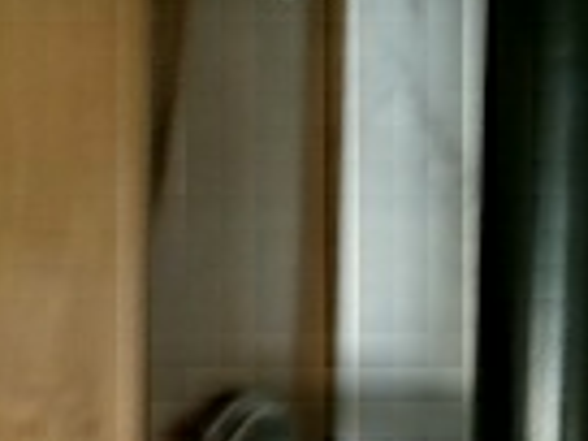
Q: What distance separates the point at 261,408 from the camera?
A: Roughly 20.9 cm
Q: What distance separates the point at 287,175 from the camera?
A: Roughly 23.5 cm
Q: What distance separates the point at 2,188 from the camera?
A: Roughly 15.8 cm
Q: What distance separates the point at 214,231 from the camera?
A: Roughly 19.0 cm
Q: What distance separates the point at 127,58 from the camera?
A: Roughly 15.5 cm
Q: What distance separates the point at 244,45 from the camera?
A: Roughly 19.9 cm
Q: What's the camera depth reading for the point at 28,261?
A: Roughly 15.8 cm
